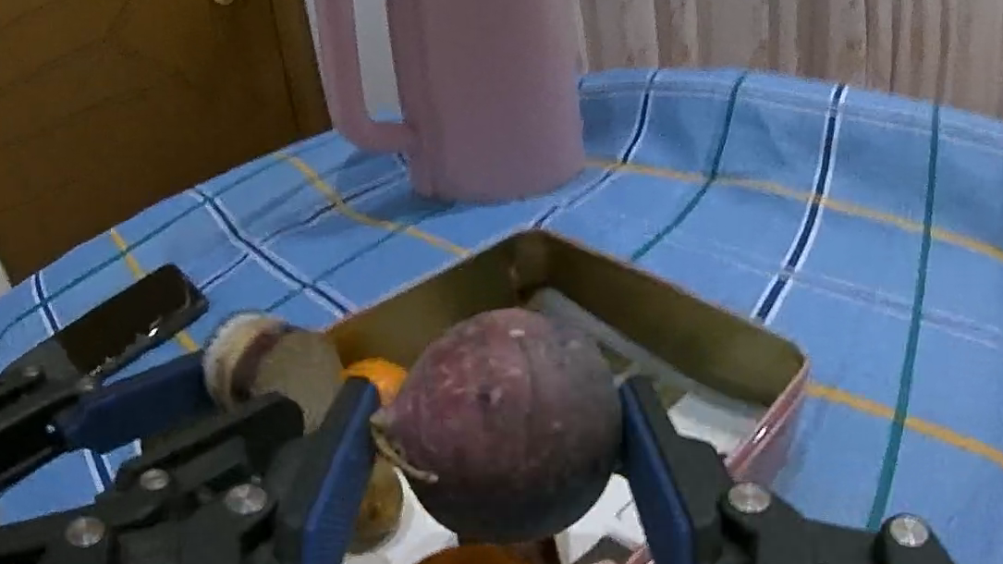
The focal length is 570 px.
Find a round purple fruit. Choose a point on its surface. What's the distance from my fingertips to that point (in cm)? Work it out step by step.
Where the fingertips would meet: at (497, 403), depth: about 12.9 cm
Round purple fruit: at (511, 429), depth: about 9.4 cm
Ahead = object depth - fingertip depth = 9.4 - 12.9 = -3.5 cm
Right of the fingertips: about 0.2 cm
Down from the fingertips: about -0.5 cm
Distance = sqrt(ahead^2 + right^2 + down^2) = sqrt((-3.5)^2 + 0.2^2 + (-0.5)^2) = 3.5 cm
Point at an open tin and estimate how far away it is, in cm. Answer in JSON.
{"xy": [705, 327], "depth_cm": 20.1}
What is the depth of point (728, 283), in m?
0.274
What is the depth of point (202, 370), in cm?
15.0
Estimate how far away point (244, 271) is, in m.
0.352
